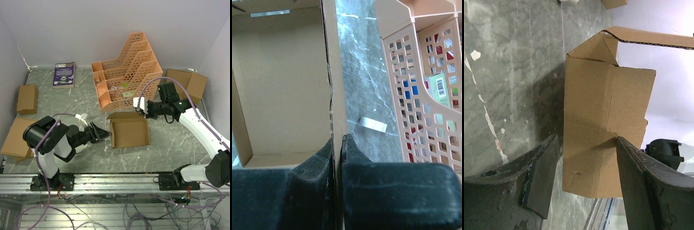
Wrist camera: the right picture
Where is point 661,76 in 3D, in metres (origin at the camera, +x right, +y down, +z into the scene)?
(0.305, -0.145, 0.679)

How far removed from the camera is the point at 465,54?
0.434 ft

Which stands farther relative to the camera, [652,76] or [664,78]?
[664,78]

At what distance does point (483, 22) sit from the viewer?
5.86 inches

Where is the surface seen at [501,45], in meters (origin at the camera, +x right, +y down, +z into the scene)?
(-0.066, -0.059, 0.163)

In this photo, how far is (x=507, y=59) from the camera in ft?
0.55

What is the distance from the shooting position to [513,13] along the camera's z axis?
0.18 metres

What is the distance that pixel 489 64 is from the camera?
150 millimetres

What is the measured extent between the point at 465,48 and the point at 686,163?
1.549 ft

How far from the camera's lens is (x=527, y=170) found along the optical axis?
7.7cm

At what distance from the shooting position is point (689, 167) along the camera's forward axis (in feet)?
1.42

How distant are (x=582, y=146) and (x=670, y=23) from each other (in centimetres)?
63.9

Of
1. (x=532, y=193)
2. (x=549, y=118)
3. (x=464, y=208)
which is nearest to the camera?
(x=464, y=208)

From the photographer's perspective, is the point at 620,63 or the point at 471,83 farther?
the point at 620,63

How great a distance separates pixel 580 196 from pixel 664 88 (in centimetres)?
56.8

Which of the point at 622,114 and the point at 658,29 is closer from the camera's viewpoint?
the point at 622,114

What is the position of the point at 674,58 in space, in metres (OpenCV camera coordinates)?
(0.338, -0.199, 0.644)

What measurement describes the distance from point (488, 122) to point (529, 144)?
50 millimetres

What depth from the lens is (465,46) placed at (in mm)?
134

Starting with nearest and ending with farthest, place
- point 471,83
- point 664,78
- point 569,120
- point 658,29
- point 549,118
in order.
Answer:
point 471,83, point 569,120, point 549,118, point 658,29, point 664,78

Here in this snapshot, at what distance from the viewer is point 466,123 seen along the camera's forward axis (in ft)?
0.42

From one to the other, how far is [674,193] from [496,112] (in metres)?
0.14
